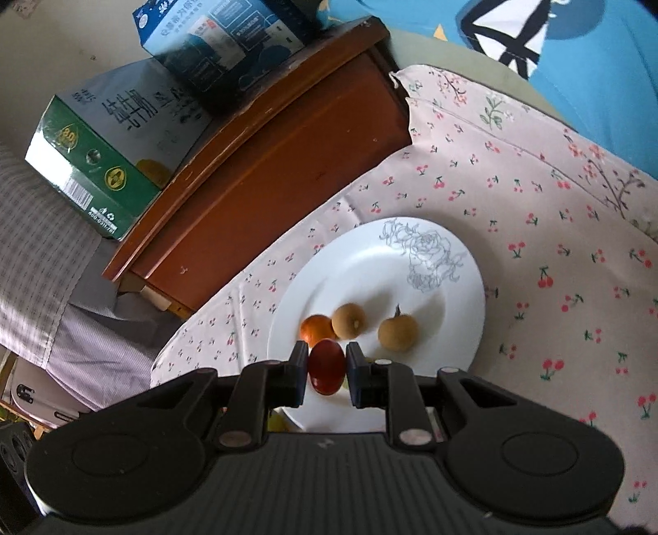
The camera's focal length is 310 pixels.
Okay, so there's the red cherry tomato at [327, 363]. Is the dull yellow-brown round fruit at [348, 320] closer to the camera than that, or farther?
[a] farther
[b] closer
[a]

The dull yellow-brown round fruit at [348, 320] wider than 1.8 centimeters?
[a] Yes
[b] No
[a]

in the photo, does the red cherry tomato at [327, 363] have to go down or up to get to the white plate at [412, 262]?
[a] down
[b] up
[b]

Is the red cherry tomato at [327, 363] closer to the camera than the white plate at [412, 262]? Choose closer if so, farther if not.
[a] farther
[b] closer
[b]

